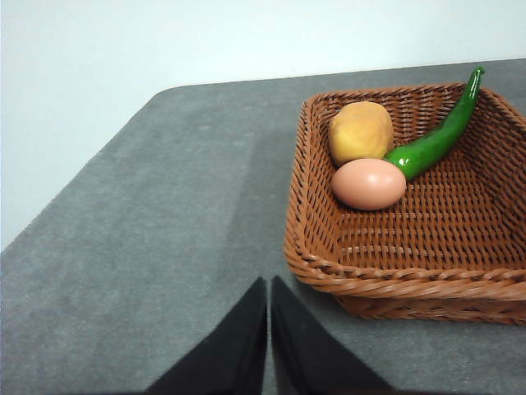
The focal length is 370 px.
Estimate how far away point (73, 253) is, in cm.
33.1
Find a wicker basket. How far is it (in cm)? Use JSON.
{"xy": [459, 271], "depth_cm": 18.9}
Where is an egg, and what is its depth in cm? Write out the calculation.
Pixel: (369, 183)
Edges: (331, 184), (405, 184)
Span in pixels = 405 - 331 = 74 px
True span ≈ 5.9 cm
Distance = focal length * true span / span in pixels = 370 * 5.9 / 74 = 29.5 cm
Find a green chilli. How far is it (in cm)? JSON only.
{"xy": [436, 140], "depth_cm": 35.0}
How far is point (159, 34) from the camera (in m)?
0.67
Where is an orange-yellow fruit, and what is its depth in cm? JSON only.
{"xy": [361, 131], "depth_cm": 33.9}
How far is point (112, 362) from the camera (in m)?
0.24
